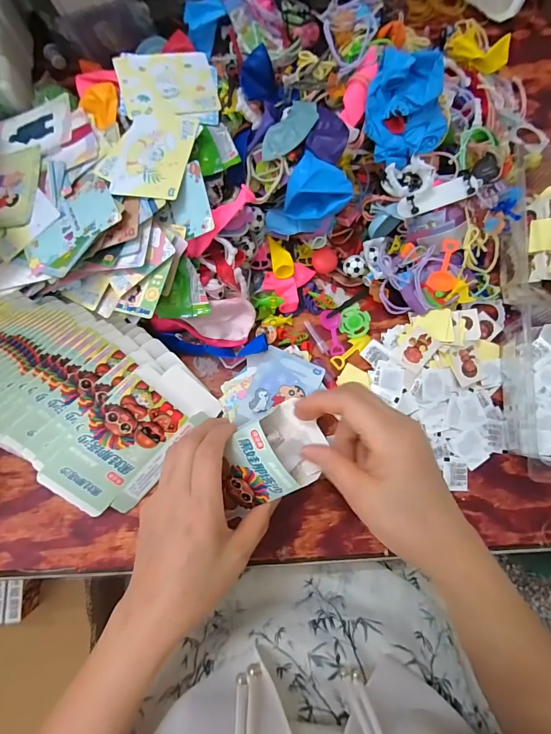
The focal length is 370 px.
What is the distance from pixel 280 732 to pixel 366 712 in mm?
58

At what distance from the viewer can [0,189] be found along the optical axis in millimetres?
342

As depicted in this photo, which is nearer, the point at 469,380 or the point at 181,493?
the point at 181,493

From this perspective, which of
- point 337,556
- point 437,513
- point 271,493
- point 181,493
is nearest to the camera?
point 437,513

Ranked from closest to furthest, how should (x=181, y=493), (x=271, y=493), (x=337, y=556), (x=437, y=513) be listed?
1. (x=437, y=513)
2. (x=181, y=493)
3. (x=271, y=493)
4. (x=337, y=556)

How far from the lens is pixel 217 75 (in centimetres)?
36.0

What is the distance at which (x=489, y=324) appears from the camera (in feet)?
1.248

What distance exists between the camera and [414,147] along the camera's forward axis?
344mm

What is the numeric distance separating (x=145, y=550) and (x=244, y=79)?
1.358 feet

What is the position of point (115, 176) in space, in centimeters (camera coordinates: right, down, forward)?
(-13.8, -16.5, 32.0)

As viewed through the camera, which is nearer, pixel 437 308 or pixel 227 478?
pixel 227 478

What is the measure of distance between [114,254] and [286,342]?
17.3 cm

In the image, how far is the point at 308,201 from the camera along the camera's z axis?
1.097 feet

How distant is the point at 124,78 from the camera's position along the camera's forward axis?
1.116 feet

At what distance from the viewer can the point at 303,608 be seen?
354 millimetres

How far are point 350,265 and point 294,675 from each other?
0.365m

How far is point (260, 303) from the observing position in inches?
14.79

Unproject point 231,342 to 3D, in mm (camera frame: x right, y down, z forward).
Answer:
(-43, -24, 361)

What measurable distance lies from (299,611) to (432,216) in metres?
0.400

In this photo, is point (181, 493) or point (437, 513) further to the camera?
point (181, 493)

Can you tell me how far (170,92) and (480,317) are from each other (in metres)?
0.370

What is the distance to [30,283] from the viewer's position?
307 mm

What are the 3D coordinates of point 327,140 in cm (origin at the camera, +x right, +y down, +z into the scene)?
(4.5, -19.6, 32.0)
